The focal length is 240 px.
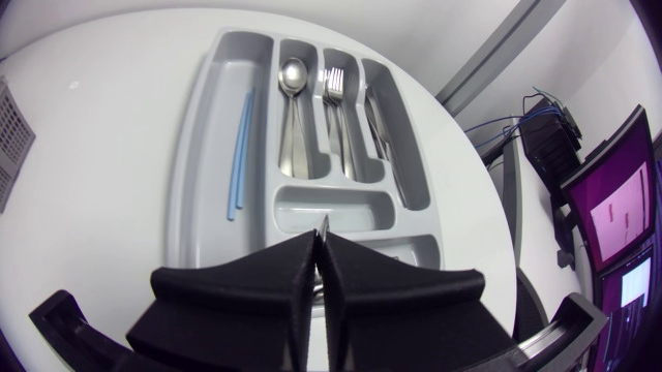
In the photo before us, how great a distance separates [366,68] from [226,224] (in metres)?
0.320

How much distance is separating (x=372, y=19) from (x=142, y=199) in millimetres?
631

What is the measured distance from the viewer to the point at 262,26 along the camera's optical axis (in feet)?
1.317

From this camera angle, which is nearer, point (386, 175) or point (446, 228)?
point (386, 175)

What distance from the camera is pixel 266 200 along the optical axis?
0.196 metres

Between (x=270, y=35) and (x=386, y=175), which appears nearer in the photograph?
(x=386, y=175)

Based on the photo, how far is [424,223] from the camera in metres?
0.248

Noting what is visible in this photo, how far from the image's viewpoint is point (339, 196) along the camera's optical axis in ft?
0.781

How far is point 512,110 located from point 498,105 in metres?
0.144

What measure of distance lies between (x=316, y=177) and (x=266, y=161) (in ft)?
0.220

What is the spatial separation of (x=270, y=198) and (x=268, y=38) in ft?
0.786

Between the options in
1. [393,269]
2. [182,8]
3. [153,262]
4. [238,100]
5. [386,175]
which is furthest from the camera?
[182,8]

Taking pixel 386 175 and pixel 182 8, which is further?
pixel 182 8

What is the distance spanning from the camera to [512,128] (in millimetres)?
648

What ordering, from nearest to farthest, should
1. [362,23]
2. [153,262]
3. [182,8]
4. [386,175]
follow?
[153,262] → [386,175] → [182,8] → [362,23]

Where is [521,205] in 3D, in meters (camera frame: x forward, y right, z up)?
(0.464, 0.544, -0.084)

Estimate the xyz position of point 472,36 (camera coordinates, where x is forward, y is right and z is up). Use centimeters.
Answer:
(54.4, 48.3, 44.2)

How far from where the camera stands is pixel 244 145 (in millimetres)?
257

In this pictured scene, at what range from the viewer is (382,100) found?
0.371 m

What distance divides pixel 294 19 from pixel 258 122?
1.131ft

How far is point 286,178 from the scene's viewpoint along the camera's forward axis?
0.687 feet

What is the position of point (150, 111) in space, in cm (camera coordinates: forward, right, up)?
(23.7, -22.0, 8.1)

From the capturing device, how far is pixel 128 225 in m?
0.173
